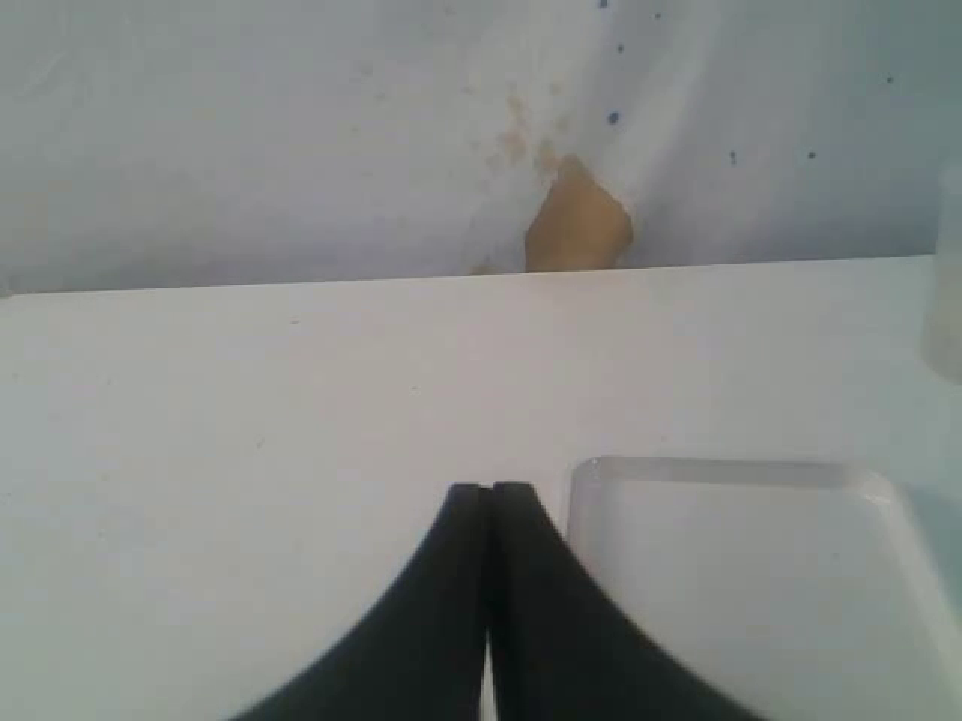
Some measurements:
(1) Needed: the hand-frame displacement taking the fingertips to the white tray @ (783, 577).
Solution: Relative to the jaws and in their own frame, the white tray @ (783, 577) is 14.4cm to the right, 16.4cm down and 19.0cm forward.
